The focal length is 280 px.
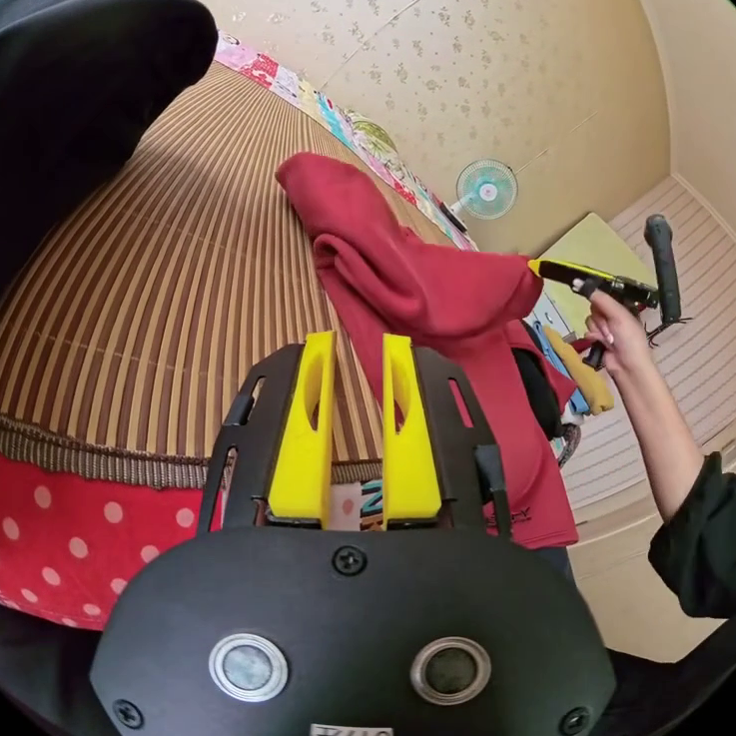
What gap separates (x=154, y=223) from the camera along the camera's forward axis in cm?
16.6

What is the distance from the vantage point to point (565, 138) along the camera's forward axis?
154.0cm

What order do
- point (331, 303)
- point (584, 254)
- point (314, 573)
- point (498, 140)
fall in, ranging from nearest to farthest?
1. point (314, 573)
2. point (331, 303)
3. point (498, 140)
4. point (584, 254)

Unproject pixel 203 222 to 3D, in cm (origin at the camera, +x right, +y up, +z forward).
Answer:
(-14.8, 12.8, 20.4)

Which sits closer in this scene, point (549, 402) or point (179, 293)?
point (179, 293)

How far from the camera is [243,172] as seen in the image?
0.937 ft

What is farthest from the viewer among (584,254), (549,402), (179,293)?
(584,254)

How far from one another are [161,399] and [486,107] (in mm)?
2423

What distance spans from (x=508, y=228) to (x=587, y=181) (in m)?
1.06

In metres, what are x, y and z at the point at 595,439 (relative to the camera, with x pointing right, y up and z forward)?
(2.478, -0.837, 2.443)

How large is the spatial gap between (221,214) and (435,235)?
994mm

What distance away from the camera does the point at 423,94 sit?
1263mm

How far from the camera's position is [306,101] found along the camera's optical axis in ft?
2.74

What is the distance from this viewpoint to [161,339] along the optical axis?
14.1 cm

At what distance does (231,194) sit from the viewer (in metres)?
0.25

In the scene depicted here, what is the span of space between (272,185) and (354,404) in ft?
1.03

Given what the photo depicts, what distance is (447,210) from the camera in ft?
5.97

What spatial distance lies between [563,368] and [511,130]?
1.96m

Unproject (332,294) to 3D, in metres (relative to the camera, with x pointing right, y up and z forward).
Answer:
(-0.038, 0.077, 0.287)

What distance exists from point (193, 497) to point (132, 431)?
0.148 feet

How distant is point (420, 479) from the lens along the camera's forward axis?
7.2 centimetres

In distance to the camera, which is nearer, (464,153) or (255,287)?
(255,287)

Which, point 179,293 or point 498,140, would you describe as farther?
point 498,140
